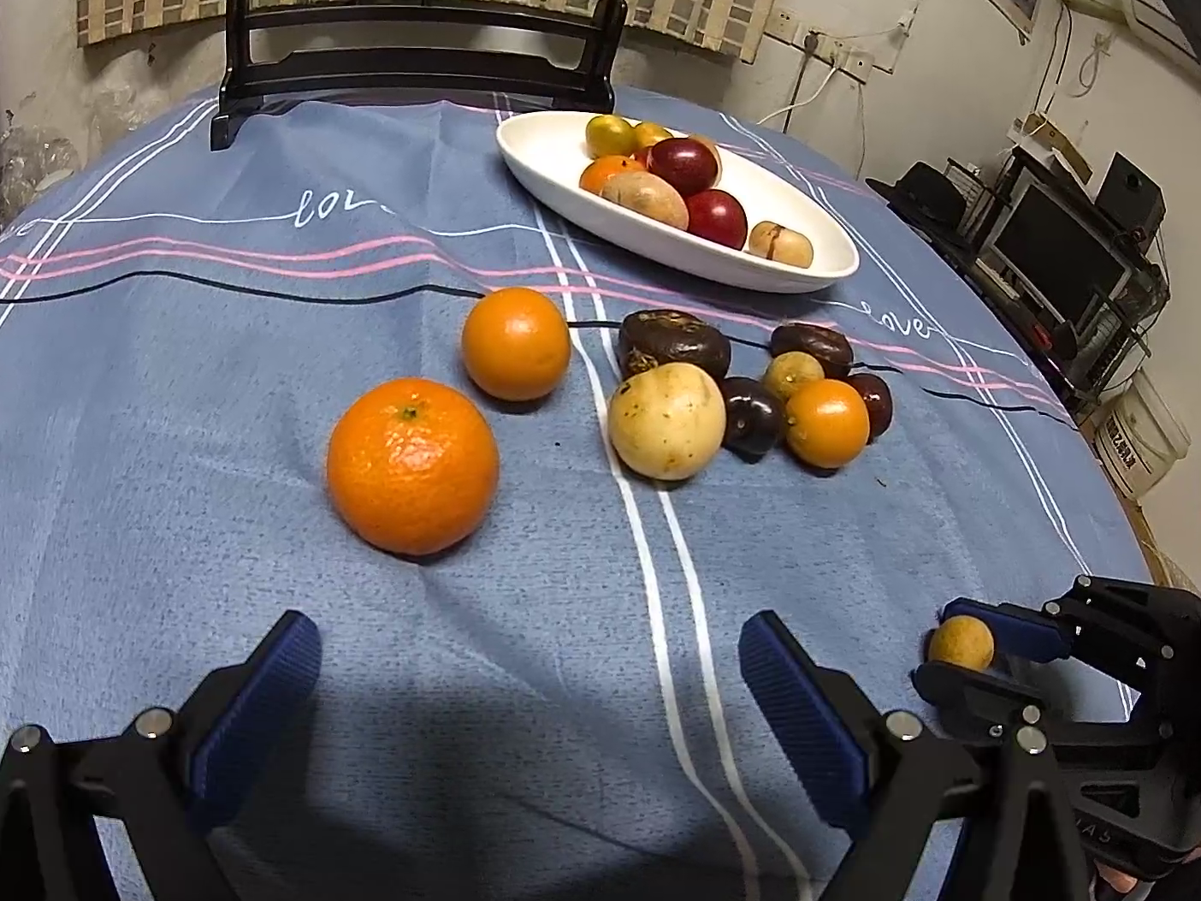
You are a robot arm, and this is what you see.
**Question:** Hit the orange at (410, 452) sideways toward the nearest side edge of the frame. Which way is that, left or right?
**Answer:** left

**Question:** As the camera sees it, on which side, right or left, is the orange at (410, 452) free to be touched without a sideways swipe also catching the small yellow fruit at (961, 641)?
**Answer:** left

**Question:** Suppose someone pokes the small yellow fruit at (961, 641) so it slides right in the picture; does it go toward the centre or away from the centre of the frame?
**Answer:** away from the centre

